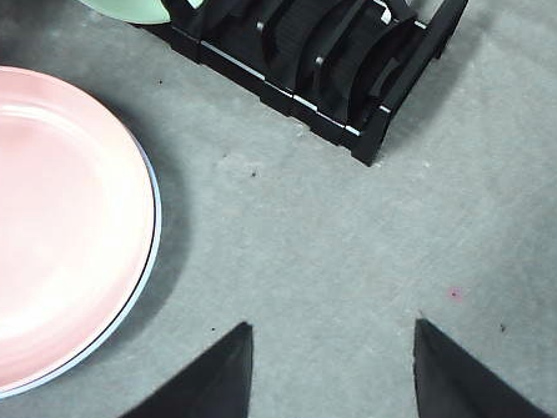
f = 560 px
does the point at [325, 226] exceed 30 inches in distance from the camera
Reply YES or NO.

NO

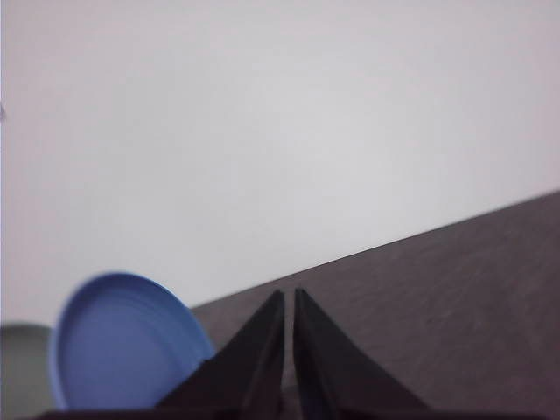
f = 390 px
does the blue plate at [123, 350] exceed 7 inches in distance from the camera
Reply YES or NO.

YES

